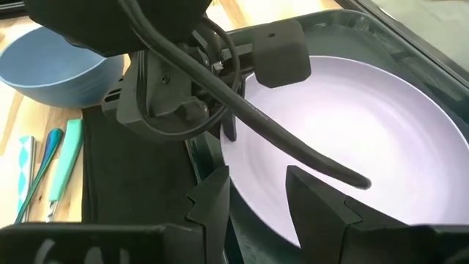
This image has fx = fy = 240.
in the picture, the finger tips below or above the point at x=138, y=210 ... above
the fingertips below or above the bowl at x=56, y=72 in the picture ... below
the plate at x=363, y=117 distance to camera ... 0.30 meters
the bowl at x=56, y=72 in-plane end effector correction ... left by 0.28 meters, up by 0.02 meters
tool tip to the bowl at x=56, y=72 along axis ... 0.27 meters
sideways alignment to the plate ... right by 0.15 meters
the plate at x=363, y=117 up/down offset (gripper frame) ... down by 0.03 meters
